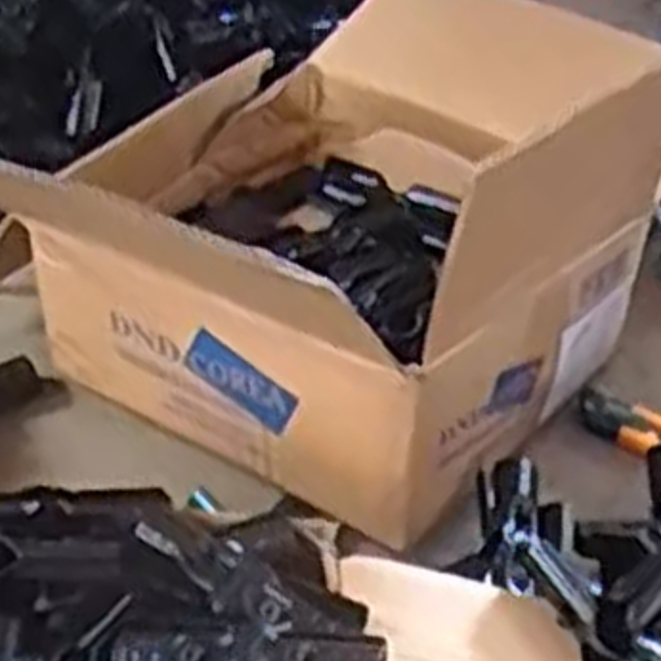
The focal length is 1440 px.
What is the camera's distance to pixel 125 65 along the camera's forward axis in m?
1.134

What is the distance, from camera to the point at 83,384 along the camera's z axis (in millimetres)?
1041

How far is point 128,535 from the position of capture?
749 mm

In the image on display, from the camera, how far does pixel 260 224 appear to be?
1120 mm

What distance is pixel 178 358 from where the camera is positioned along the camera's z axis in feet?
3.038

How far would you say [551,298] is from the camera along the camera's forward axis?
0.905 metres

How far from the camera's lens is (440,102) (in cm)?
112.7

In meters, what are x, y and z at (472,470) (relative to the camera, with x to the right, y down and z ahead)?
(0.089, 0.088, 0.898)

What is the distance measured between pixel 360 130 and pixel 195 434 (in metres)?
0.303

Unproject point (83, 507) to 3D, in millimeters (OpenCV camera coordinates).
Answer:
(-135, 97, 785)

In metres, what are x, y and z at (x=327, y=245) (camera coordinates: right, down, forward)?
(-0.002, -0.060, 1.021)

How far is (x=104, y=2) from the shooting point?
1127mm

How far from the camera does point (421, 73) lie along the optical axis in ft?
3.703
